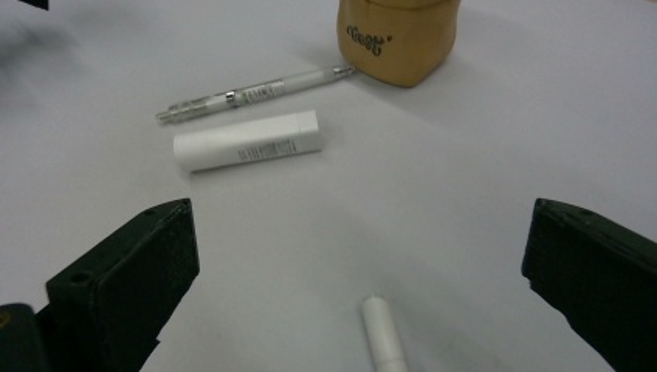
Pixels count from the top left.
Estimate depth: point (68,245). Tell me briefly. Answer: 0.196 m, roughly.
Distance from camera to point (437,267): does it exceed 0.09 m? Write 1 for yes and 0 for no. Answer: 1
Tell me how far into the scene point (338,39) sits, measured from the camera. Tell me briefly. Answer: 0.249 m or so.
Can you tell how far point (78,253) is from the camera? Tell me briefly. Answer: Estimated at 0.191 m.
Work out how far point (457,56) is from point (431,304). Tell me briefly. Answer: Roughly 0.189 m.
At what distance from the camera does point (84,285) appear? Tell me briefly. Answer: 0.055 m, roughly.
